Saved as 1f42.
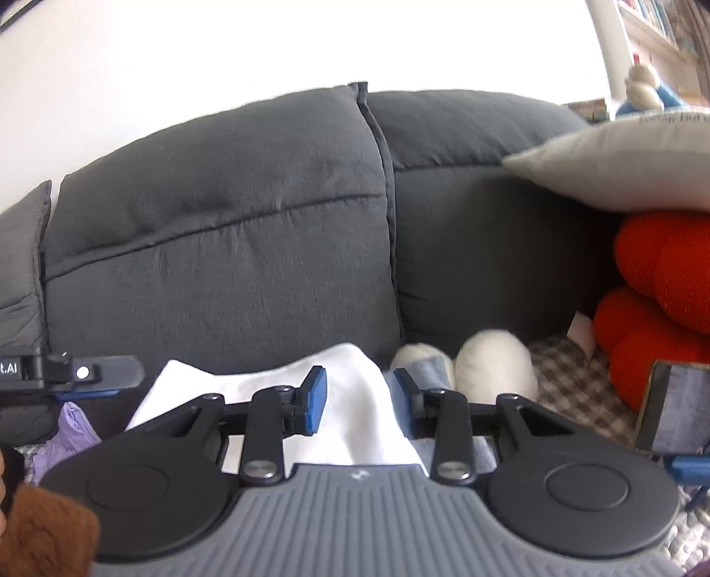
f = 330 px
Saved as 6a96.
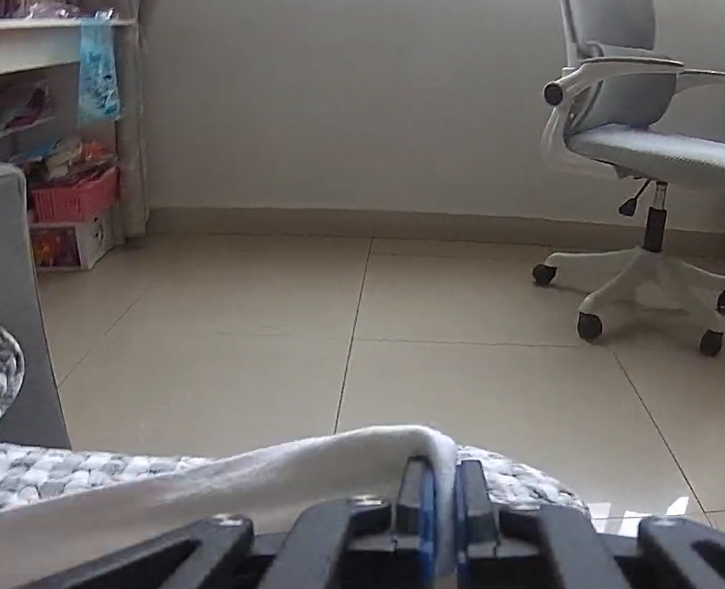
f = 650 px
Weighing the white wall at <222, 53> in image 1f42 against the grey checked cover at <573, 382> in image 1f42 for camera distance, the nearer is the grey checked cover.
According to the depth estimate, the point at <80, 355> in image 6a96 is 138.0 centimetres from the camera.
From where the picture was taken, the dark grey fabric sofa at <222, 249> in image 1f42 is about 37.1 centimetres away.
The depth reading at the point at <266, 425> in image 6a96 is 114.5 centimetres.
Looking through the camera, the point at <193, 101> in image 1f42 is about 51.8 centimetres away.
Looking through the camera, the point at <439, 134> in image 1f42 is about 44.6 centimetres away.
